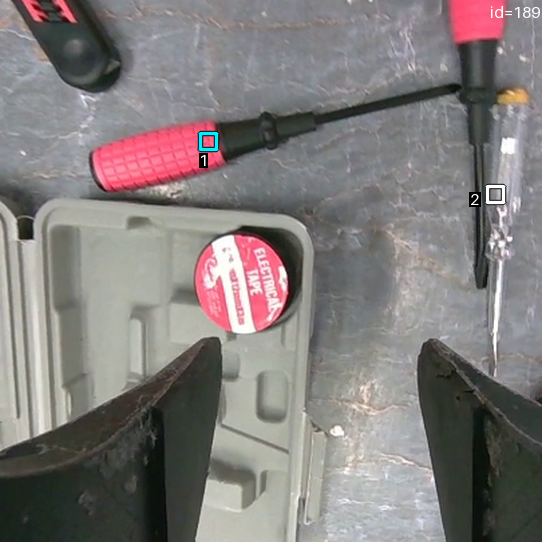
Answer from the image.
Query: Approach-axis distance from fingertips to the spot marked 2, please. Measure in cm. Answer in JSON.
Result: {"result_cm": 10.4}
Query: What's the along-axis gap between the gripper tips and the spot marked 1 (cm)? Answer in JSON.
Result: {"result_cm": 10.5}
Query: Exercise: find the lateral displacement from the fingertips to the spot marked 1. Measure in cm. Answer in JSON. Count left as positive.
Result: {"left_cm": 4.5}
